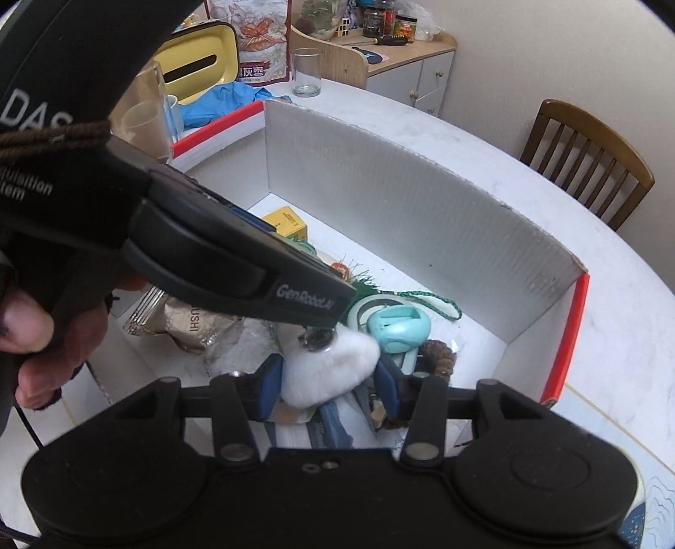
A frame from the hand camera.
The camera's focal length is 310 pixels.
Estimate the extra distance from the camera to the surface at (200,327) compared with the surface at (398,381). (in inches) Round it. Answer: The extra depth of the surface at (200,327) over the surface at (398,381) is 4 inches.
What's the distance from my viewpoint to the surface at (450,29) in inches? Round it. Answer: Measured from the camera, the surface at (450,29) is 28 inches away.
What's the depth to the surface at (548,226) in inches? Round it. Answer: From where the picture was taken, the surface at (548,226) is about 13 inches away.
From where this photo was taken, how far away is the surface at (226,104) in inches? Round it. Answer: In camera coordinates, the surface at (226,104) has a depth of 15 inches.
